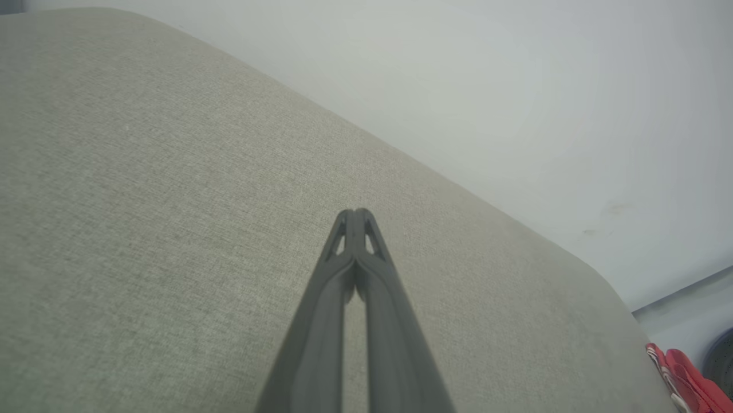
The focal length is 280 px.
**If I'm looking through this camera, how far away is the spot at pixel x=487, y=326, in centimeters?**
27.2cm

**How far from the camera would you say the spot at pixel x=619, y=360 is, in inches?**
14.2in

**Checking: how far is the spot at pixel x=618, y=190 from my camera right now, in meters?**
0.689m

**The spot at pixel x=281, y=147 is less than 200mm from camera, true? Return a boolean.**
false

